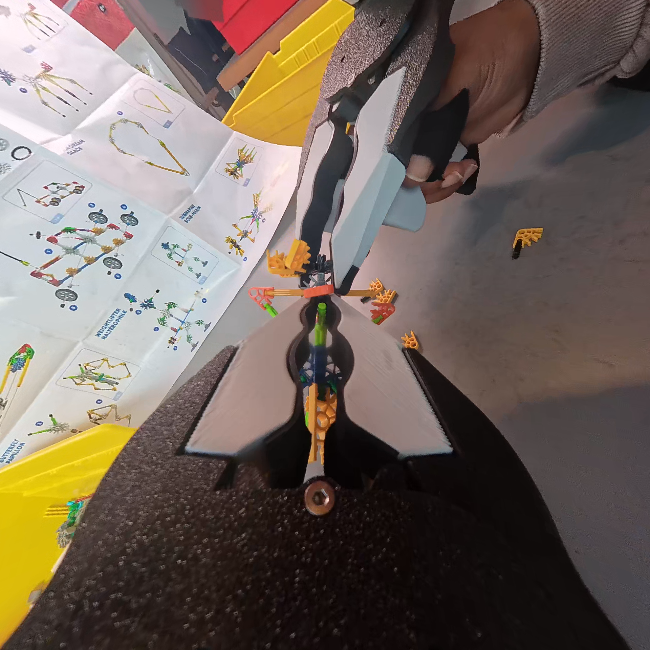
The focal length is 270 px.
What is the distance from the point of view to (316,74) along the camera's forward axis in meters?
0.34

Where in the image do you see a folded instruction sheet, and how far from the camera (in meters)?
[105, 211], 0.328 meters

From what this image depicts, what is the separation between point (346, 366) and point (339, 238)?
66 mm

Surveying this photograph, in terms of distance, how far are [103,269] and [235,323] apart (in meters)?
0.17

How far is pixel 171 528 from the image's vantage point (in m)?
0.05

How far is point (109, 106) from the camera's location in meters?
0.36

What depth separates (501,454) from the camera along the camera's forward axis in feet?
0.21

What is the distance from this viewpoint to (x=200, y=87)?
260.8 centimetres

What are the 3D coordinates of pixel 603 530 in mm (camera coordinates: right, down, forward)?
(119, 88, 117)

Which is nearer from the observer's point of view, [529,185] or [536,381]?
[536,381]

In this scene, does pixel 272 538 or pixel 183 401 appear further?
pixel 183 401

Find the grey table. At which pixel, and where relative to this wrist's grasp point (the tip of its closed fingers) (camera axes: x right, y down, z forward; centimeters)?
[527, 351], offset (12.0, 3.0, 0.9)

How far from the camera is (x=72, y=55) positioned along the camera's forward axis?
0.35 metres

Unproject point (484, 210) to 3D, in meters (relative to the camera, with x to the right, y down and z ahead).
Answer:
(0.130, -0.094, 0.223)

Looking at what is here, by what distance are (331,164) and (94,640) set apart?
0.19 metres

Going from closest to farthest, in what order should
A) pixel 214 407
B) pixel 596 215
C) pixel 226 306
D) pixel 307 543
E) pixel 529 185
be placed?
pixel 307 543
pixel 214 407
pixel 596 215
pixel 529 185
pixel 226 306

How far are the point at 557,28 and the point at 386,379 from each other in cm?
21.5

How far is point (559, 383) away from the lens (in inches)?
5.80

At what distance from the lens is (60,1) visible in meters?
0.36
